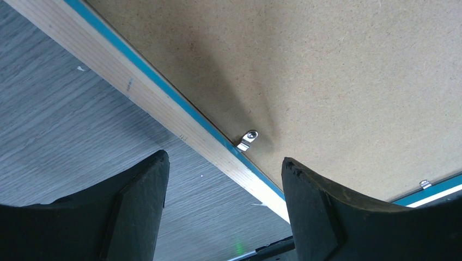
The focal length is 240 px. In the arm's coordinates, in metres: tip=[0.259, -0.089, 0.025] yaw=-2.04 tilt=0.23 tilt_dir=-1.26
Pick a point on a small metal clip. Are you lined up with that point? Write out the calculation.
Small metal clip: at (425, 184)
Going straight down, the gripper lands at: (225, 159)
Offset right in the picture: about 0.207 m
Offset up in the picture: about -0.086 m
Picture right, in the arm's axes = (cos(yaw), sin(yaw)) = (cos(-2.04), sin(-2.04)) = (-0.452, -0.892)
Picture up, in the arm's axes = (-sin(yaw), cos(yaw)) = (0.892, -0.452)
Move = offset right * picture right + offset up * picture up = 0.207 * (-0.452, -0.892) + (-0.086) * (0.892, -0.452) = (-0.170, -0.146) m
Goal = tip + move = (0.259, -0.089) + (-0.170, -0.146) = (0.089, -0.235) m
Length of the move = sqrt((-0.170)^2 + (-0.146)^2) = 0.224 m
Lined up (within 0.02 m)? 0.224 >= 0.02, so no
